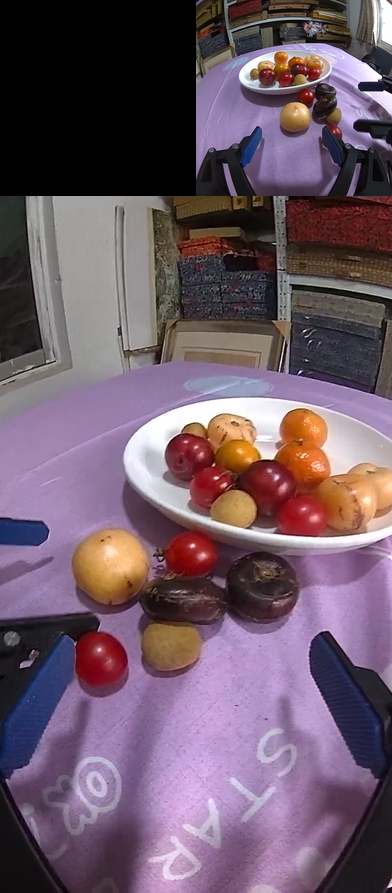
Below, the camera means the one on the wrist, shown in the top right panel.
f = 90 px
Query: What does the yellow pear at (295, 116) measure across? No need to be exact.
Result: 44 millimeters.
